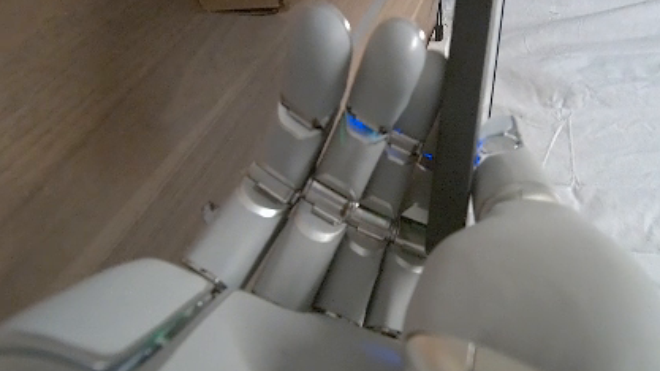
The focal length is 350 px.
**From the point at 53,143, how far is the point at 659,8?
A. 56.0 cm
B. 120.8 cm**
B

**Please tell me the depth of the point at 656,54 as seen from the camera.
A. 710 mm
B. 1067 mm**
A

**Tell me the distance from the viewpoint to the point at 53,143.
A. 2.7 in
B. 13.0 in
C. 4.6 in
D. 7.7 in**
D

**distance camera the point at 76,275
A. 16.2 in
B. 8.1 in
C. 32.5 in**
B

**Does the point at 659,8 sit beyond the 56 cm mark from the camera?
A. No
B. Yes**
B

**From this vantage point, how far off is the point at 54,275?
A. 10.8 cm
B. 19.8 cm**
B

